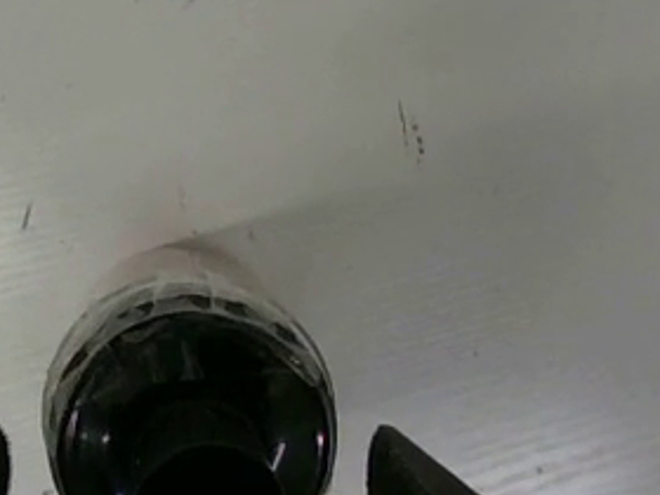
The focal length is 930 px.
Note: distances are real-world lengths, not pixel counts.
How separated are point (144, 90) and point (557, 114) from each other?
0.125m

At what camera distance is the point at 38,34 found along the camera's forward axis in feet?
0.874

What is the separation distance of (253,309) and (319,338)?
0.350 feet

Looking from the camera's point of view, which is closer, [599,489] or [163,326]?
[163,326]

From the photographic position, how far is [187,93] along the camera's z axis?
27.5cm

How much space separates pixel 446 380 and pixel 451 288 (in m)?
0.029

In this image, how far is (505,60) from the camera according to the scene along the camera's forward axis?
291mm

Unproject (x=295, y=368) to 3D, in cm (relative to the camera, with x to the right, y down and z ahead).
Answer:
(-0.7, 2.3, 17.6)

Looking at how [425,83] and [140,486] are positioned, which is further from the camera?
[425,83]

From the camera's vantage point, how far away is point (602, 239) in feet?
0.988

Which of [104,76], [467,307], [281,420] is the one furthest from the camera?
[467,307]

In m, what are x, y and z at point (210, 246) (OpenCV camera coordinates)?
(-0.036, 0.000, 0.280)

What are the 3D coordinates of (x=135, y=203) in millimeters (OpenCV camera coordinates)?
(-59, -13, 275)

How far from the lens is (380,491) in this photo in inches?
5.34

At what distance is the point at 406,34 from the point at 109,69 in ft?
0.291

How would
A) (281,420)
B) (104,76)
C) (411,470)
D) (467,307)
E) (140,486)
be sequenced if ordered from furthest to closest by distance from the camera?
(467,307)
(104,76)
(281,420)
(140,486)
(411,470)

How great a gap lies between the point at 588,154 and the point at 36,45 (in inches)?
6.67

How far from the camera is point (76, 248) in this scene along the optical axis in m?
0.273

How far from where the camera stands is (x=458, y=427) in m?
0.298

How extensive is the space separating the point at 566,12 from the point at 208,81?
0.359 ft

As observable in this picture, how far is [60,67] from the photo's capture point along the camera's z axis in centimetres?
26.8

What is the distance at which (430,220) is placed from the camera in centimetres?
29.1
